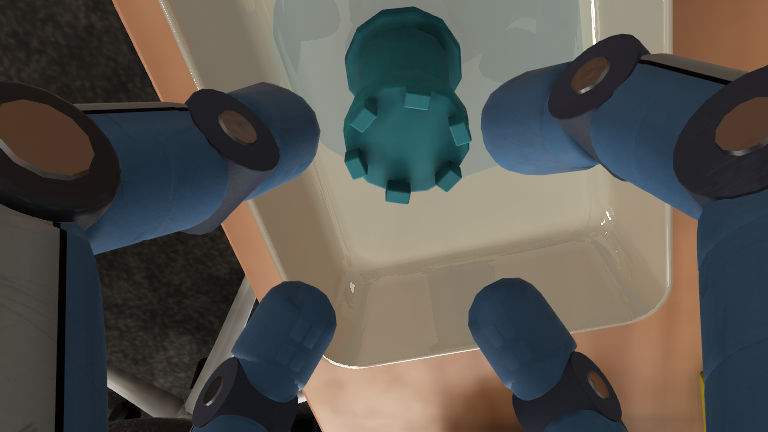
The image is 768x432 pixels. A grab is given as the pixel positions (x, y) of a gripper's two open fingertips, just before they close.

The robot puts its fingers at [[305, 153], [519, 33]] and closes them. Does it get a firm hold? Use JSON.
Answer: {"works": true}

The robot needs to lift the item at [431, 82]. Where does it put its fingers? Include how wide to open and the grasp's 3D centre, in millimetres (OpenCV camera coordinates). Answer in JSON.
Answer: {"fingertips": [[308, 101], [500, 90]], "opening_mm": 53, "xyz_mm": [6, -33, 187]}

